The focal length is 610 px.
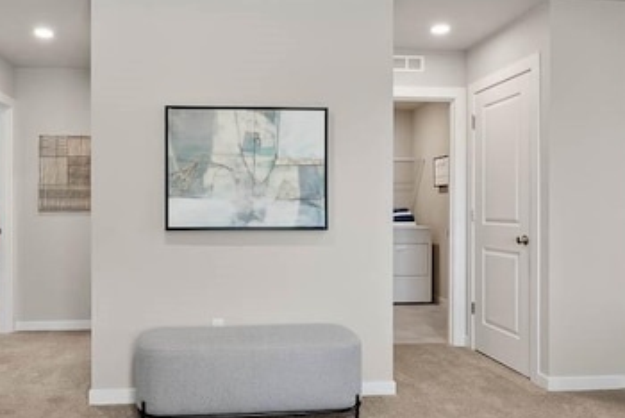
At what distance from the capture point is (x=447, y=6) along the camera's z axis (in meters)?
3.99

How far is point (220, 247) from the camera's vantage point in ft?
11.5

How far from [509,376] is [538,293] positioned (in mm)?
627

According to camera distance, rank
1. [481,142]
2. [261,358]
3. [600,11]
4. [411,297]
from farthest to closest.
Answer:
1. [411,297]
2. [481,142]
3. [600,11]
4. [261,358]

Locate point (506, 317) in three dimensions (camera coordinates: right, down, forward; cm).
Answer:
(136, 77, 452)

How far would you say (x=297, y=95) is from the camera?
11.8 feet

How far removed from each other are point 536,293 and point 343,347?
5.07 feet

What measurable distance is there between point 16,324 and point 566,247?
451cm

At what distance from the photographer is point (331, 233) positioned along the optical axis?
11.9 ft

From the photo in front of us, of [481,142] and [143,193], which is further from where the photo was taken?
[481,142]

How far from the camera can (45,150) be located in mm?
5377

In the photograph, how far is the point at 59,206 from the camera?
17.7ft

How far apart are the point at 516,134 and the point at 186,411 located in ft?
9.45

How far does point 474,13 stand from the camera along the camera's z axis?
164 inches

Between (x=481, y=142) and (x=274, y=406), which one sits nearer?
(x=274, y=406)

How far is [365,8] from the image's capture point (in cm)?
367

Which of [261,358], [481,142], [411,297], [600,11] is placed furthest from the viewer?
[411,297]

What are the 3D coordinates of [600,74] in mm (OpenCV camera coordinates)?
(1769, -838, 3997)

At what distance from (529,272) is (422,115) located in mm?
3637

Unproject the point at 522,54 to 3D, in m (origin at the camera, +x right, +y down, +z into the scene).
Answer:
(1.39, -1.04, 4.27)

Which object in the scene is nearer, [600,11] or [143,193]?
[143,193]

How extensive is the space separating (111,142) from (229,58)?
2.75 feet

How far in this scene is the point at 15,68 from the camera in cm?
529
